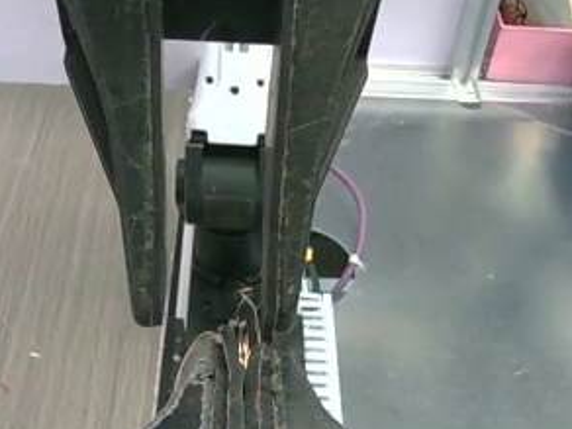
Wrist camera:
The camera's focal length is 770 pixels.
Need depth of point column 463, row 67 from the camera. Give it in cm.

86.6

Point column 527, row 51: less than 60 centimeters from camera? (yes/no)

No

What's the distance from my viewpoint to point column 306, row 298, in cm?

63.5

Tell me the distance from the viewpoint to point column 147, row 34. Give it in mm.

135

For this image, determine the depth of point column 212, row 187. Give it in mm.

531

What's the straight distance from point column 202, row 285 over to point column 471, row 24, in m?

0.421

